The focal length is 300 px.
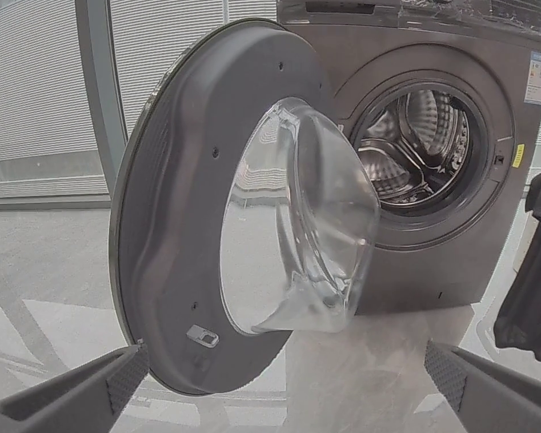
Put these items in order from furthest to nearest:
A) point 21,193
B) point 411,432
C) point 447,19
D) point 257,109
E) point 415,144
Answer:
point 21,193
point 415,144
point 411,432
point 447,19
point 257,109

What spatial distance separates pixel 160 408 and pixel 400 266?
66.5cm

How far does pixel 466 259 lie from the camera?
0.682 metres

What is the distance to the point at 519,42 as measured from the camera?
41.5 centimetres

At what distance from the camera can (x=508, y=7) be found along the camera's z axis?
0.383 meters

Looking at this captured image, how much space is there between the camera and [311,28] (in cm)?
45.5

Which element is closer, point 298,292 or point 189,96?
point 189,96

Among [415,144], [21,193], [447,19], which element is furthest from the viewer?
[21,193]

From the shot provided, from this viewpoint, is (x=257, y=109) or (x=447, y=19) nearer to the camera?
(x=257, y=109)

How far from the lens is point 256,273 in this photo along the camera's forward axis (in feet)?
0.869

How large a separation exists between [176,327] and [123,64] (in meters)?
1.381

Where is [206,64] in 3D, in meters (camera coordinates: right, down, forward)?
(-0.048, -0.113, 0.201)

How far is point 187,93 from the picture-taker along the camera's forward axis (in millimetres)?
195

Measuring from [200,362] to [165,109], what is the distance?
21.4 centimetres

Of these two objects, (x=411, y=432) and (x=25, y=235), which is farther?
(x=25, y=235)

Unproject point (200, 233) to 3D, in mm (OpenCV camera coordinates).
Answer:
(-53, 13, 222)

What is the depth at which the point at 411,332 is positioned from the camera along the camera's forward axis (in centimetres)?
73.9

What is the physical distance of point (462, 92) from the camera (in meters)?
0.490

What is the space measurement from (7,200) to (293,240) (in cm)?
198.5

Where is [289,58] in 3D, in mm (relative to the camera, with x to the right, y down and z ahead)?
(20, -166, 286)

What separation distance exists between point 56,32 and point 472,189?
1679mm

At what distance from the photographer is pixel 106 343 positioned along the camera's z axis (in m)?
0.747

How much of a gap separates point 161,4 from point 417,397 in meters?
1.627
